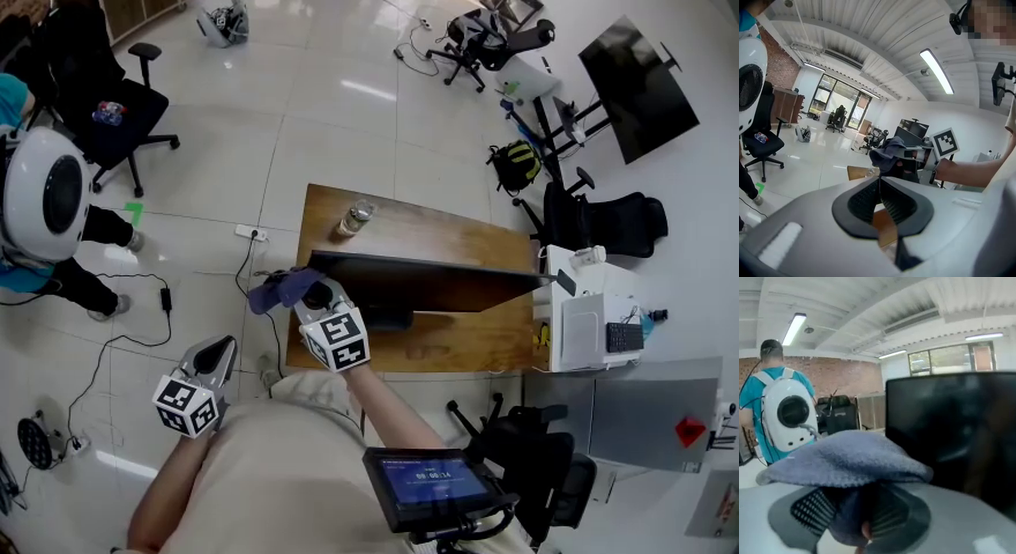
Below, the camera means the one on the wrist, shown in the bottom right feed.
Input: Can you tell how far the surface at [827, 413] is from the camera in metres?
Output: 1.55
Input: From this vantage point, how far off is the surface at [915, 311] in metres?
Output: 2.24
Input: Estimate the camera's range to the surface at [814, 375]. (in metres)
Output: 3.20
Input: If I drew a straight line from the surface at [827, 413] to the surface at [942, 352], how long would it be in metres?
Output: 4.97
